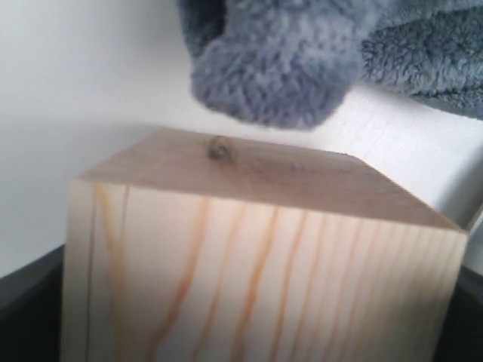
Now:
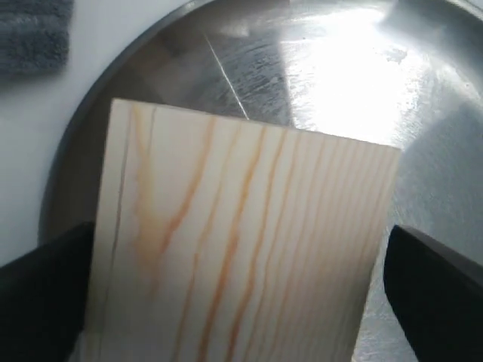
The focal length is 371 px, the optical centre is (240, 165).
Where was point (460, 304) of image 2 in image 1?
on the gripper
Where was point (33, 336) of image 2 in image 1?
on the gripper
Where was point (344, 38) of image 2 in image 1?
out of view
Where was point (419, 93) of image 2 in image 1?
out of view
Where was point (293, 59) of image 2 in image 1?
out of view
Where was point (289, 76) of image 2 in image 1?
out of view
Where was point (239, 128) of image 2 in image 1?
moved
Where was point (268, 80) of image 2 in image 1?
out of view
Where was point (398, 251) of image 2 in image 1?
on the gripper
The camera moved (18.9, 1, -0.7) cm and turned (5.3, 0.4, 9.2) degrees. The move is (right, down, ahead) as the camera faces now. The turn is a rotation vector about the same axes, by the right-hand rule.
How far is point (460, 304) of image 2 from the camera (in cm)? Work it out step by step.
Same point in image 1: it moves with the camera, so can't triangulate
Depth by eye: about 8.3 cm
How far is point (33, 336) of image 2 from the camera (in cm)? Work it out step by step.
Same point in image 1: it moves with the camera, so can't triangulate
Depth by eye: about 8.3 cm
